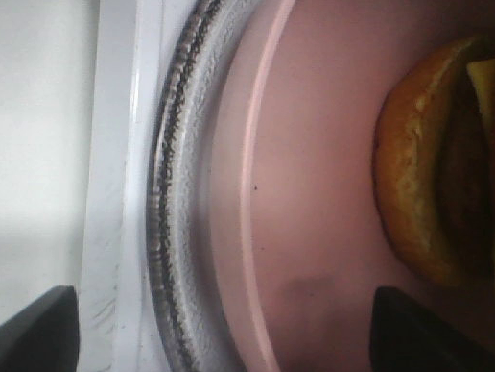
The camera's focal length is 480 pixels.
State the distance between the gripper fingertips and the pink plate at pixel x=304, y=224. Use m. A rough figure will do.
0.07 metres
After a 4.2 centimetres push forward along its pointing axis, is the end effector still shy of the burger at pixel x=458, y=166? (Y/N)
Y
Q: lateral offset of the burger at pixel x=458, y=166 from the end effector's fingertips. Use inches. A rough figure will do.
4 inches right
